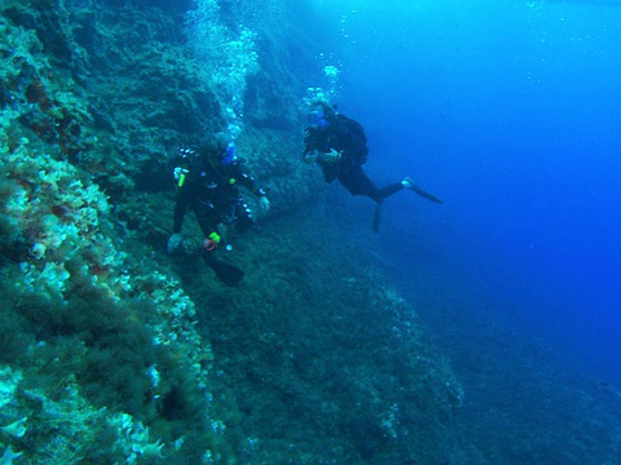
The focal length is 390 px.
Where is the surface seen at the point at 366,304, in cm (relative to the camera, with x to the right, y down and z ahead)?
(145, 189, 1046)

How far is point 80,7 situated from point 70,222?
7115 mm

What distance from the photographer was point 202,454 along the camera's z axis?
11.8ft

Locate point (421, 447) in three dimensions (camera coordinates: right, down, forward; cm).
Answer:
(228, 450, 840)

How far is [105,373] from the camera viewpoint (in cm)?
296

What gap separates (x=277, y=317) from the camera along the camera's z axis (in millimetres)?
7562

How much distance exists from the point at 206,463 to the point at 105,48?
8375 millimetres

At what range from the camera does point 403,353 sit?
986 cm

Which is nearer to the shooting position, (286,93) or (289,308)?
(289,308)

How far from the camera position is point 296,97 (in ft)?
56.2

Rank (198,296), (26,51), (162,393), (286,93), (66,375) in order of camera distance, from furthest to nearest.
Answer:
(286,93), (198,296), (26,51), (162,393), (66,375)

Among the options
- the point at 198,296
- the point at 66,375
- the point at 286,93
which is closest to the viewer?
the point at 66,375

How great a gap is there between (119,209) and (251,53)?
11.7 metres

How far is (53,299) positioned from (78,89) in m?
4.41

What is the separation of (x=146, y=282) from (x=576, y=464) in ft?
41.3

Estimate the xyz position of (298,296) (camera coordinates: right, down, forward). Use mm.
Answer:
(-286, 1387, 8517)

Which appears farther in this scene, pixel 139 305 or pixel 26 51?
pixel 26 51

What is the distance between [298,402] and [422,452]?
10.4 ft

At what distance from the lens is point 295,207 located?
11481 mm

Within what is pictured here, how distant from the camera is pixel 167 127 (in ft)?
24.6

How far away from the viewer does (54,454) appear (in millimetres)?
2269

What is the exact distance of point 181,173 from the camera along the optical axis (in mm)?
5756

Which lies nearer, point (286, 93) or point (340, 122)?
point (340, 122)
